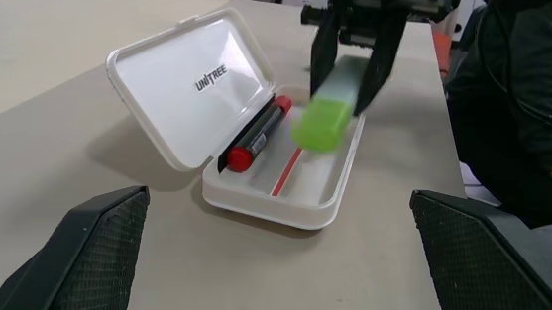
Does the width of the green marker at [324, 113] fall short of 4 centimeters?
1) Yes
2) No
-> 1
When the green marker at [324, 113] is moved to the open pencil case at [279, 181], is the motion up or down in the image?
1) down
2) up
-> 1
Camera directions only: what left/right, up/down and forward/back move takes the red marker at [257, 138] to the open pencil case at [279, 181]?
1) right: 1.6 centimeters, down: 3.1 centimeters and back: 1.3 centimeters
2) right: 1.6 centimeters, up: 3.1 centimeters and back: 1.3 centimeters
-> 1
